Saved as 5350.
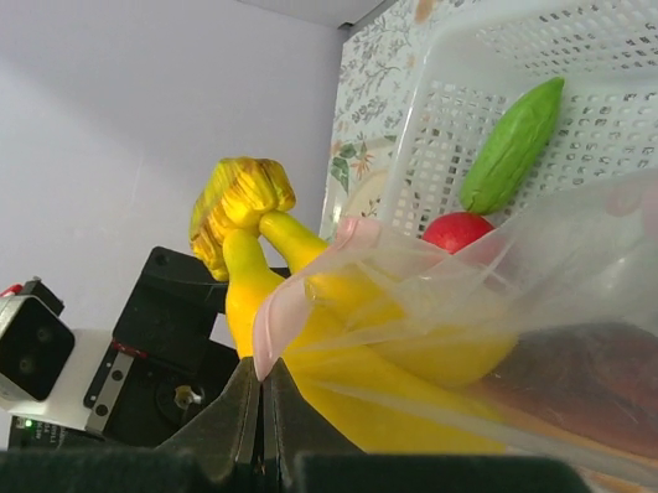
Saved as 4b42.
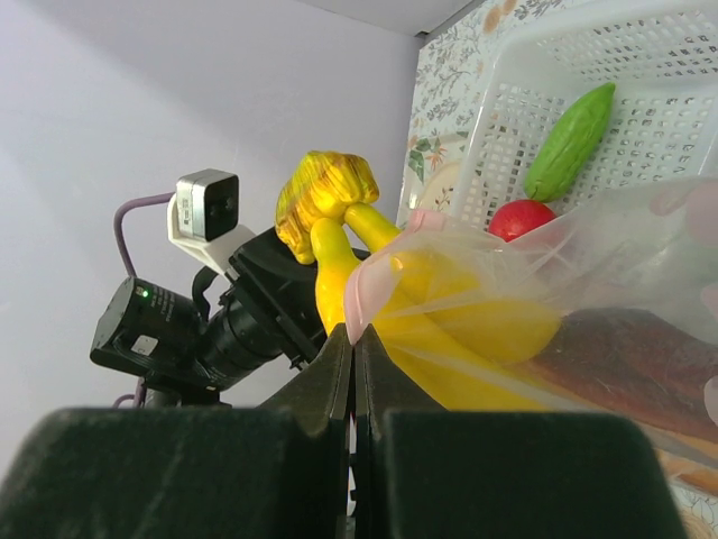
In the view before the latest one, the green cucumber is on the right.
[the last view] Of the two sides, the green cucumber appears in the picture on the right.
